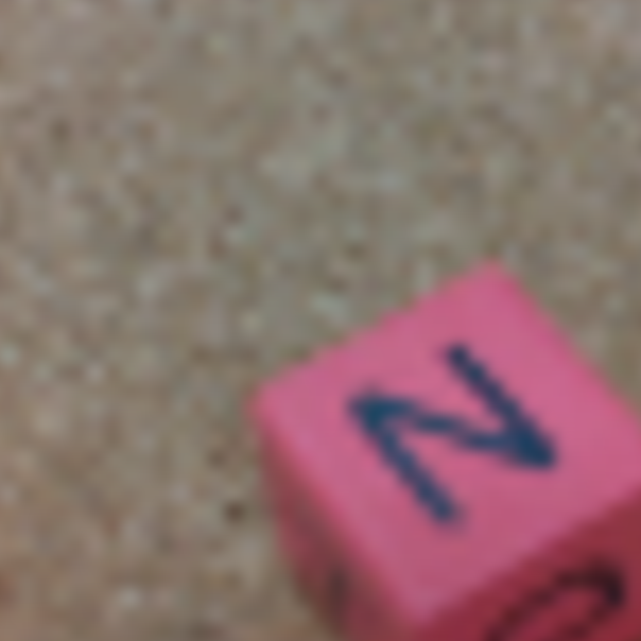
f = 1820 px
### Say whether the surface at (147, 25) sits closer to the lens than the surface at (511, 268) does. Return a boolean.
False

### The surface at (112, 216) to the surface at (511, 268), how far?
2.3 inches.

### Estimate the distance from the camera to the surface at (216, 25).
11.4 inches.

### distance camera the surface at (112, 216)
10.5 inches.

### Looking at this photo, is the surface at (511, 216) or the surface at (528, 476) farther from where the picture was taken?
The surface at (511, 216).

